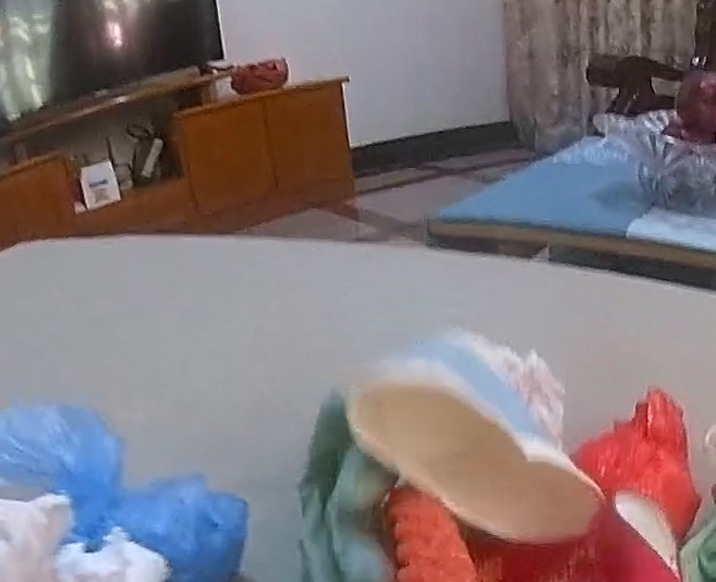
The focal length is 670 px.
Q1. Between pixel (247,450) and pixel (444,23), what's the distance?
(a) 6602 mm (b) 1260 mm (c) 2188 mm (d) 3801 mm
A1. (d)

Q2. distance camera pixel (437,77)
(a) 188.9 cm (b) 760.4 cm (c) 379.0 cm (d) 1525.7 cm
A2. (c)

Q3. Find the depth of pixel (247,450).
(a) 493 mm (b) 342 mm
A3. (b)

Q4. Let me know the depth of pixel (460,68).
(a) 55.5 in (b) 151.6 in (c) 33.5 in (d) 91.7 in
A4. (b)

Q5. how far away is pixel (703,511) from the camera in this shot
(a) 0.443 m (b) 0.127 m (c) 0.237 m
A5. (c)

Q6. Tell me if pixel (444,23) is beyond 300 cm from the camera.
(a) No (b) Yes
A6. (b)

